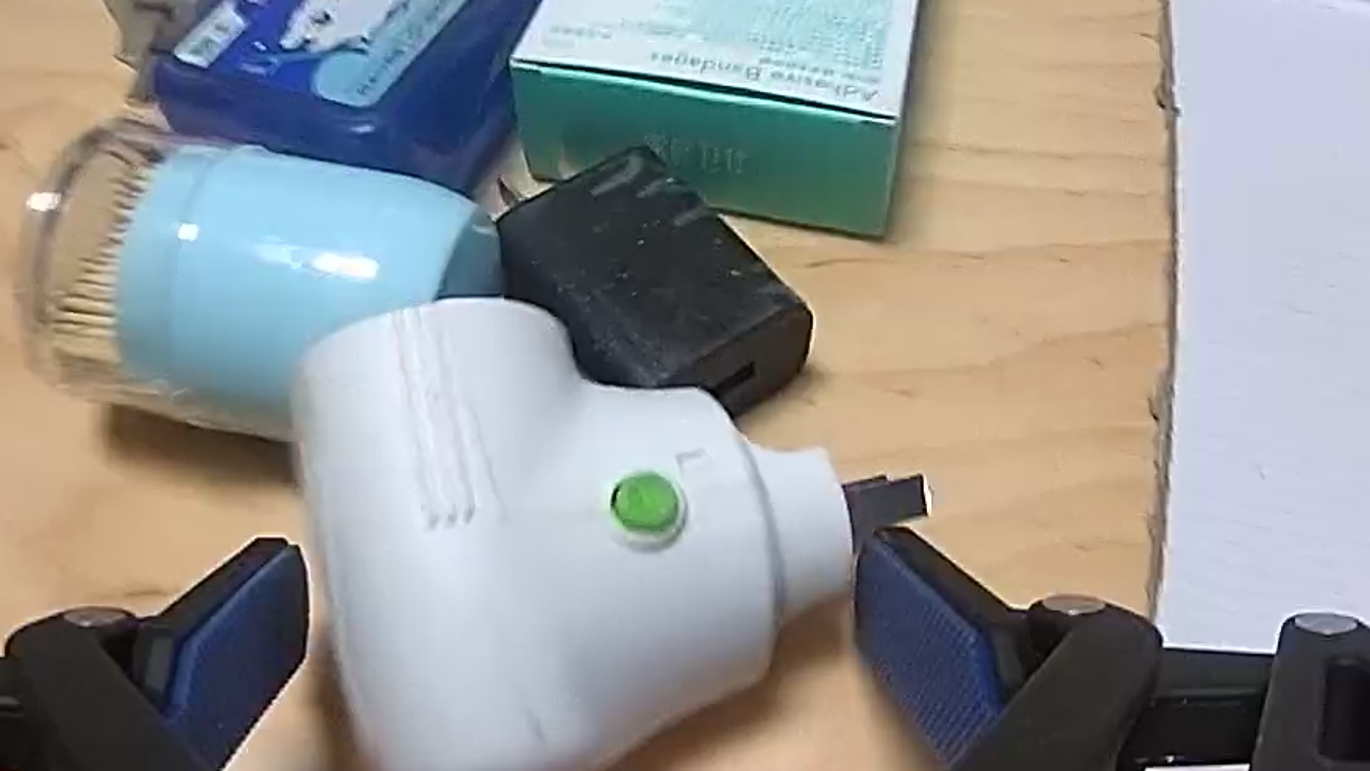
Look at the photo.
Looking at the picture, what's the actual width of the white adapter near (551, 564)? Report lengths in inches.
About 2.5 in.

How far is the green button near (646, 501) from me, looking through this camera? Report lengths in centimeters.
About 12.8 cm.

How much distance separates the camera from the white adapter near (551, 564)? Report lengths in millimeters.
About 124 mm.

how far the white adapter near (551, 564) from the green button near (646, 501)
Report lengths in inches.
About 0.5 in.

